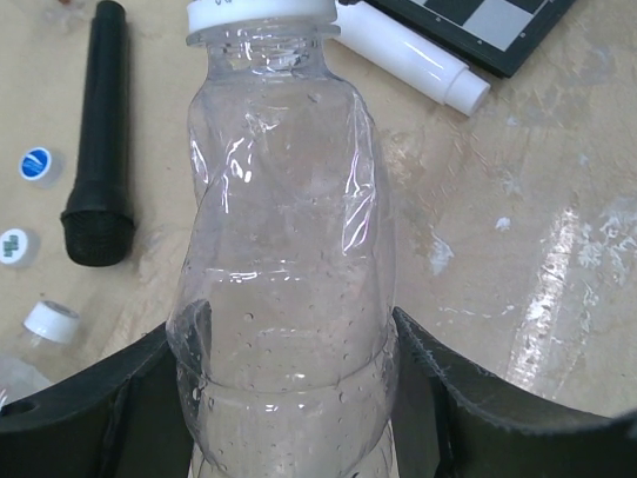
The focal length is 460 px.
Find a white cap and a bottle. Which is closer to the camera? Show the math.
White cap: at (49, 320), depth ≈ 29.0 cm
Bottle: at (282, 334), depth ≈ 8.5 cm
Comparison: 8.5 < 29.0
Answer: bottle
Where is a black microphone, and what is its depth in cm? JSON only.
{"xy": [96, 218], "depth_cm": 31.4}
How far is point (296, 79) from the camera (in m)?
0.088
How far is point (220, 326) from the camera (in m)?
0.087
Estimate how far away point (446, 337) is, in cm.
29.4
